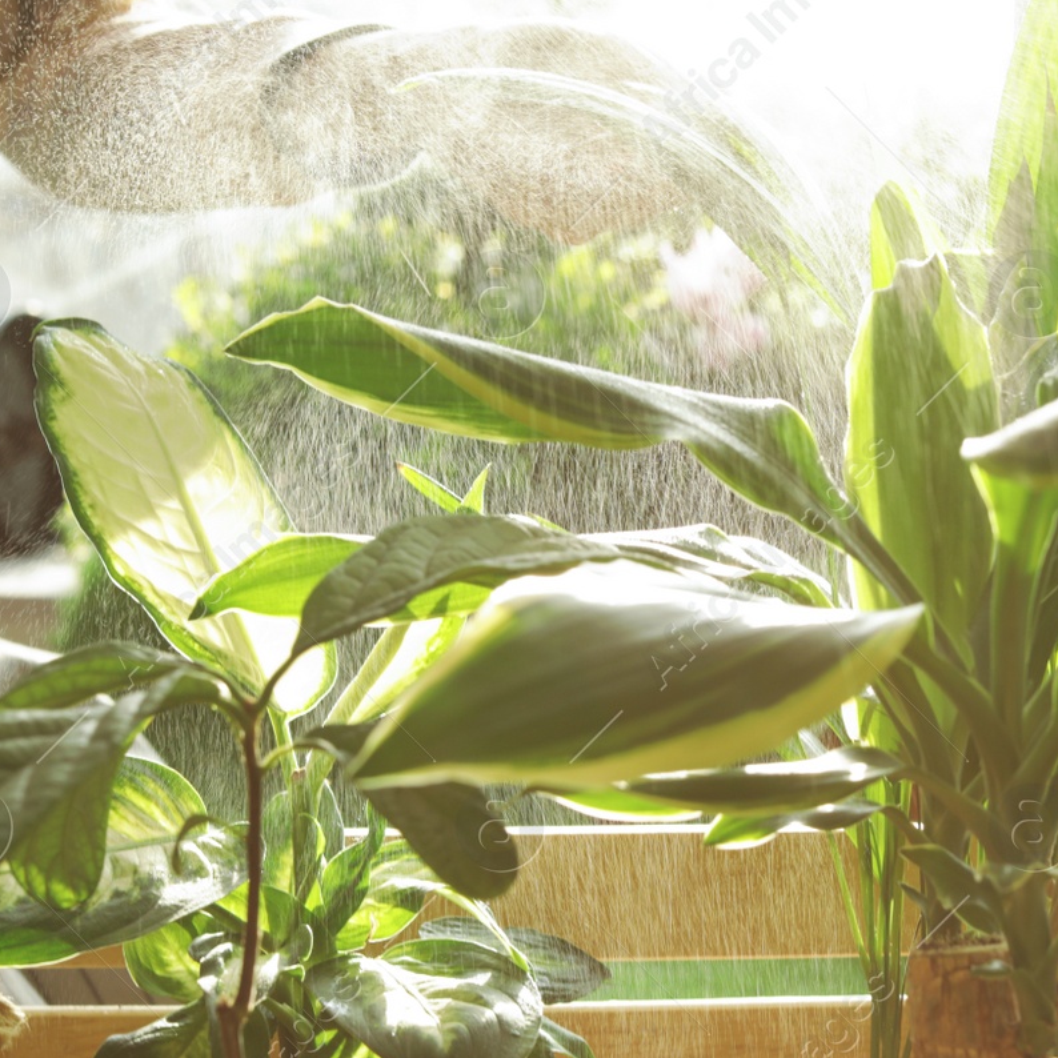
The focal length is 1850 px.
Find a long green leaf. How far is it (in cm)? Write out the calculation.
Location: (560, 409)
Endpoints: (252, 327), (892, 564)
Apparent span = √((892 − 252)² + (564 − 327)²) = 682 px
True span ≈ 20.8 cm
Distance from the camera = focal length × true span ÷ apparent span = 1850 × 20.8 ÷ 682 = 56.4 cm
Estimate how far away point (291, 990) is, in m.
0.660
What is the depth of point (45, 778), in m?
0.483
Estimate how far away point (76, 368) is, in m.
0.634
